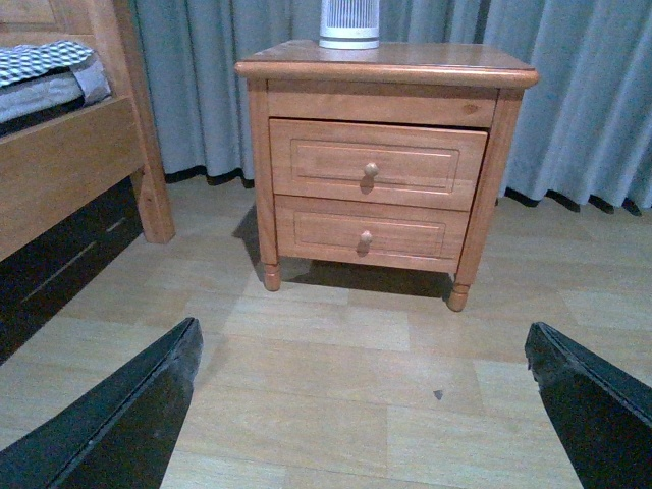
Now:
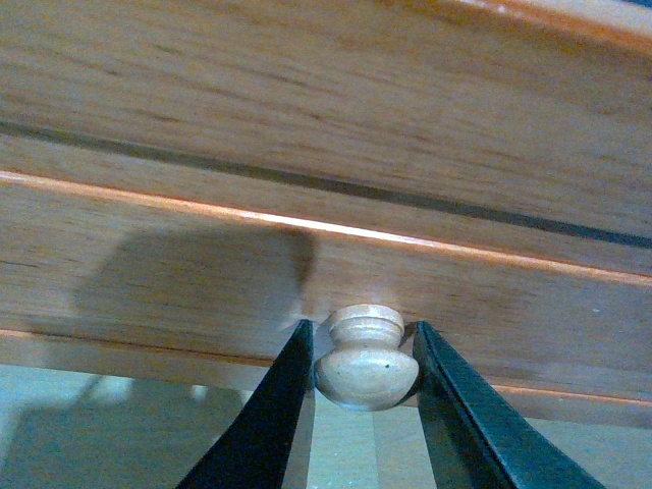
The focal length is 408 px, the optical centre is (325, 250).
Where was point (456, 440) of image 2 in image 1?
on the gripper
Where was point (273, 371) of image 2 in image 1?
on the gripper
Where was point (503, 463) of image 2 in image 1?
on the gripper
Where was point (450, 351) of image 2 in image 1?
on the gripper
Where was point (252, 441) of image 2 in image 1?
on the gripper
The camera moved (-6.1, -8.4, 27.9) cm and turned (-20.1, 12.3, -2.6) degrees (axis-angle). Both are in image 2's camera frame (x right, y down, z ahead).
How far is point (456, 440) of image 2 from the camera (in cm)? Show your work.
Same point in image 1: it moves with the camera, so can't triangulate
Depth ≈ 7.2 cm
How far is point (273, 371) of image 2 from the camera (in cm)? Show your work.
Same point in image 1: it moves with the camera, so can't triangulate
Depth ≈ 7.5 cm
